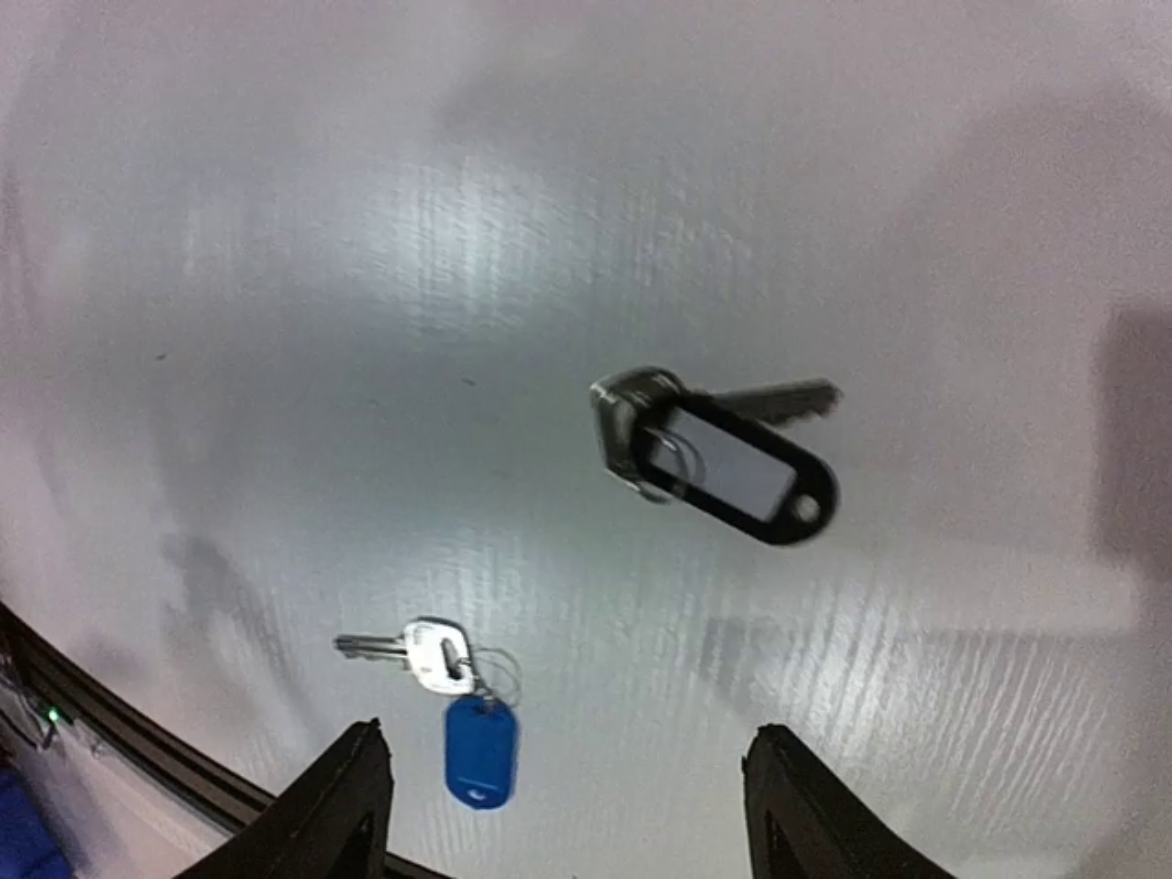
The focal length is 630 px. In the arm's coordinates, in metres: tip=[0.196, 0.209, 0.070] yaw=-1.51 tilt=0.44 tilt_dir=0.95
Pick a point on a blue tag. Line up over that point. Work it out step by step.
Blue tag: at (478, 724)
Spot straight below the gripper: (652, 617)
Error right in the picture ≈ -0.051 m
Error up in the picture ≈ -0.046 m
Picture right, in the arm's axes = (cos(yaw), sin(yaw)) = (cos(-1.51), sin(-1.51)) = (0.061, -0.998)
Picture up, in the arm's axes = (-sin(yaw), cos(yaw)) = (0.998, 0.061)
Move = error right × picture right + error up × picture up = -0.051 × (0.061, -0.998) + (-0.046) × (0.998, 0.061) = (-0.049, 0.048) m
Goal = tip + move = (0.196, 0.209) + (-0.049, 0.048) = (0.147, 0.257) m
Length of the move = √((-0.049)² + 0.048²) = 0.069 m
Lined up before moving (within 0.02 m)? 0.069 ≥ 0.02, so no
